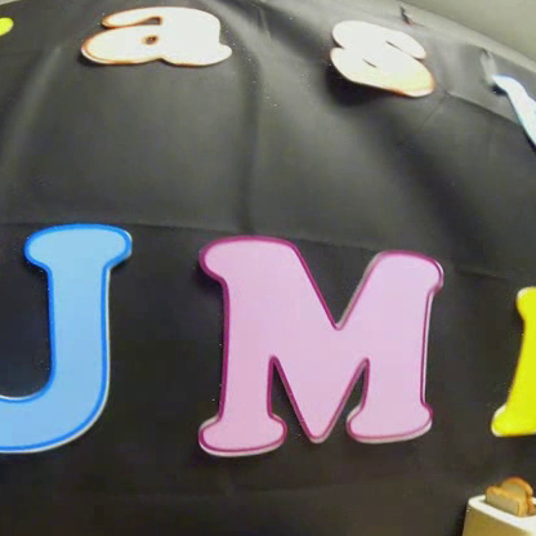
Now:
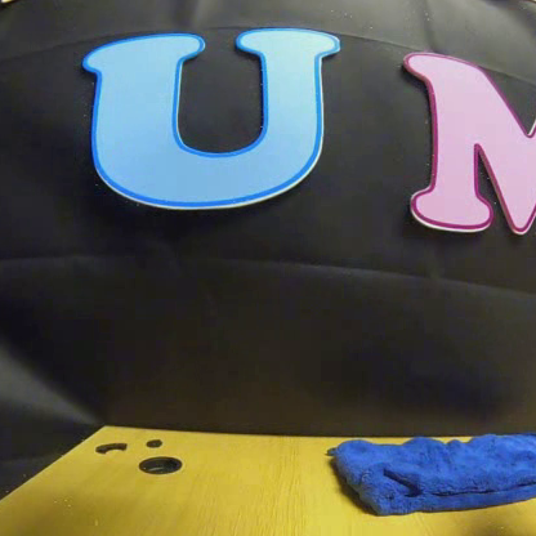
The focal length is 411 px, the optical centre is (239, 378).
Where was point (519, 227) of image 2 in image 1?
[318, 435]
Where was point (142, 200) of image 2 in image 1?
out of view
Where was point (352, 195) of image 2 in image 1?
[142, 422]
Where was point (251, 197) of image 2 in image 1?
[48, 443]
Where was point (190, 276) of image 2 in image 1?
[11, 494]
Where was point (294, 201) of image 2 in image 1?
[90, 440]
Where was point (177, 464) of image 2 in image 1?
out of view
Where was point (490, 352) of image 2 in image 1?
[293, 535]
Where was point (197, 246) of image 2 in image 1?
[12, 471]
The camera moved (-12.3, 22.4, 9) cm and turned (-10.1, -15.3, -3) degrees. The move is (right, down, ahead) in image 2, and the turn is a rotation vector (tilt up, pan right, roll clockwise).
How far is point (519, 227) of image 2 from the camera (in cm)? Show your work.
In image 1: (318, 435)
Lens distortion: too large to triangulate
Estimated depth ≈ 42.8 cm
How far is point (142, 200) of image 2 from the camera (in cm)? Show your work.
In image 1: out of view, so can't triangulate
Estimated depth ≈ 44.2 cm
